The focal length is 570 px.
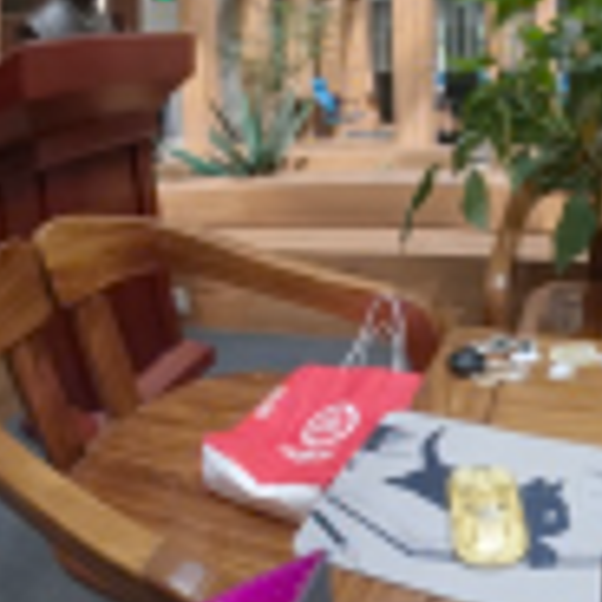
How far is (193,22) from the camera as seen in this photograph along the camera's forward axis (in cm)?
509.3

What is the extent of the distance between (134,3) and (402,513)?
298.34 inches

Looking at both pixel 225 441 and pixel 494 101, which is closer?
pixel 225 441

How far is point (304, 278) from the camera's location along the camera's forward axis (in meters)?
0.955

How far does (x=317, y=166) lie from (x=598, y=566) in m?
3.126

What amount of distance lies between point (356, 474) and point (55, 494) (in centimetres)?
29.4

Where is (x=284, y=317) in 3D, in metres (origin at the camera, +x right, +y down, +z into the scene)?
(-0.065, 0.059, 2.166)

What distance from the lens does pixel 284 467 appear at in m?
0.713

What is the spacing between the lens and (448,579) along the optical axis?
361 millimetres

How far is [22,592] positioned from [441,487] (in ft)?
3.720

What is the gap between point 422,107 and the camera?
4.701 metres

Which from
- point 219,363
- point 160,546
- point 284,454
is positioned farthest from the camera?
point 219,363

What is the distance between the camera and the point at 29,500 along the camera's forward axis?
48.7 centimetres

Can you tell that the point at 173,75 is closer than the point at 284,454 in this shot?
No

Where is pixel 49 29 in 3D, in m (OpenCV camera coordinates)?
(-0.727, -0.712, 1.278)

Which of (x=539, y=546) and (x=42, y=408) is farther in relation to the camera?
(x=42, y=408)

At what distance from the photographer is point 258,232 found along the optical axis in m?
2.282

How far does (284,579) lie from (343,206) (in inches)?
86.08

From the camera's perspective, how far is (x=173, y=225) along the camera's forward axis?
104.8cm

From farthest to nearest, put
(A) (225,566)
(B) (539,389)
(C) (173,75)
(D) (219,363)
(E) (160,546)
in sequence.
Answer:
1. (D) (219,363)
2. (C) (173,75)
3. (A) (225,566)
4. (B) (539,389)
5. (E) (160,546)

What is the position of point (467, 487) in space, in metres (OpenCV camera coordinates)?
(0.128, 0.148, 0.422)

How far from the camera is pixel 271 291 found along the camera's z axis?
1000 mm

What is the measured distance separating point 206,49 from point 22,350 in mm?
5092
